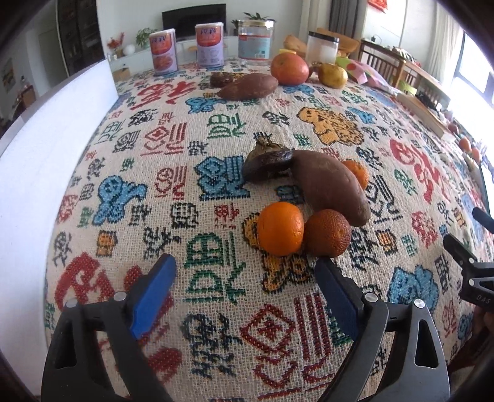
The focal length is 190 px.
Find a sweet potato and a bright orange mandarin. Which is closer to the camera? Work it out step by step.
Sweet potato: at (254, 85), depth ≈ 22.9 cm
Bright orange mandarin: at (280, 222), depth ≈ 10.3 cm
Comparison: 10.3 < 22.9
Answer: bright orange mandarin
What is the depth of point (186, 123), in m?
0.211
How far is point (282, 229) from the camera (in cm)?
10.3
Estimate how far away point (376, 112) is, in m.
0.273
